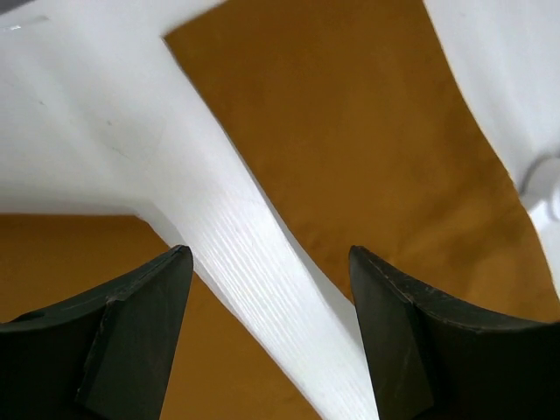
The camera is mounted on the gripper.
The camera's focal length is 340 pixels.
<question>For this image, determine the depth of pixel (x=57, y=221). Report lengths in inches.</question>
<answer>8.5</answer>
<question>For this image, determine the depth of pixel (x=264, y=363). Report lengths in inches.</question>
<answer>10.9</answer>
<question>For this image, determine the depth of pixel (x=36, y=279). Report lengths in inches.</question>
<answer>8.6</answer>
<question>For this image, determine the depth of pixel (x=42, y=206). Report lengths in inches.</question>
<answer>8.3</answer>
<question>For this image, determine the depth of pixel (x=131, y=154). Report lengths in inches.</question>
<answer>8.7</answer>
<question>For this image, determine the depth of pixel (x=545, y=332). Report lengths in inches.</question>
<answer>1.7</answer>
